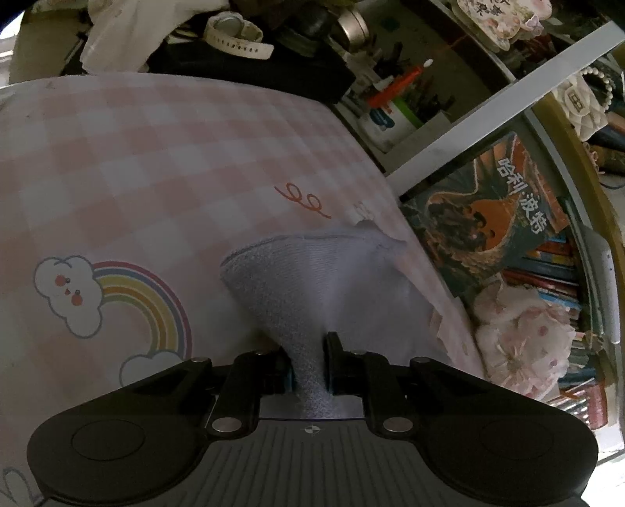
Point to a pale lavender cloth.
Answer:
(324,280)

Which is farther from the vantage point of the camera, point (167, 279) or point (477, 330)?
point (477, 330)

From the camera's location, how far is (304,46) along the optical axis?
1.064 ft

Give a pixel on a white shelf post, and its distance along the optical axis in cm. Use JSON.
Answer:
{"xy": [500, 113], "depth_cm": 32.6}

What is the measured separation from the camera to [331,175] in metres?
0.32

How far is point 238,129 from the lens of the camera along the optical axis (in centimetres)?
24.1

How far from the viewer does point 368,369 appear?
3.48 inches

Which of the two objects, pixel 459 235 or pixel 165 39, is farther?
pixel 459 235

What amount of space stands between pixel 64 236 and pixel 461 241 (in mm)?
456

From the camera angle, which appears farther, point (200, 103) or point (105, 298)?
point (200, 103)

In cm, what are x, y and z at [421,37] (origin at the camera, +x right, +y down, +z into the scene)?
(27.9, -60.0, 54.0)

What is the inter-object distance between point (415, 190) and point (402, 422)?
440 mm

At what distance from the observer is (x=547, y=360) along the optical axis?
34.6cm

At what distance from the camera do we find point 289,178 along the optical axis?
0.845 feet

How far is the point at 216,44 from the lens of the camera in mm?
240

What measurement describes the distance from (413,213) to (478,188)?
113 millimetres

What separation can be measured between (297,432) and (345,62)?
576mm

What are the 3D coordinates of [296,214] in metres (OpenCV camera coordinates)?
(-0.014, -0.046, 0.240)

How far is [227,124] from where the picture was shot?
0.23 m

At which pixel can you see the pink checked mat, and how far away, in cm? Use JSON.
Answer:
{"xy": [156, 163], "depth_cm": 16.1}

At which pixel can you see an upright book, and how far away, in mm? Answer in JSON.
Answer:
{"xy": [488, 218], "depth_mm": 378}
